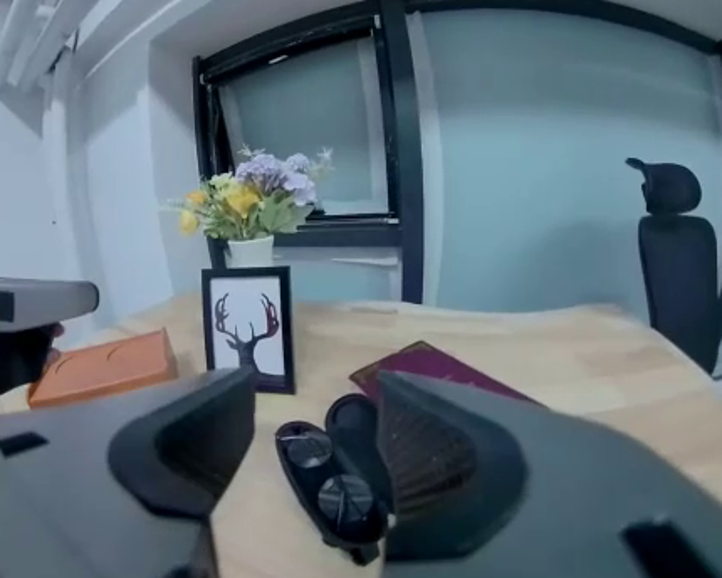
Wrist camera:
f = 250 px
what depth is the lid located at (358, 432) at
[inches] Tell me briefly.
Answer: About 11.6 in from the camera.
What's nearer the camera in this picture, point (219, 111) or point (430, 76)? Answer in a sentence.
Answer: It looks like point (430, 76) is nearer.
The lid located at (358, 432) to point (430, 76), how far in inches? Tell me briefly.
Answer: Roughly 41.5 in.
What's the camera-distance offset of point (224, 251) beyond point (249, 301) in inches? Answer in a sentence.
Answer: Depth difference is 29.4 in.
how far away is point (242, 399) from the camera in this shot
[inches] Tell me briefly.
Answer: About 3.3 in.
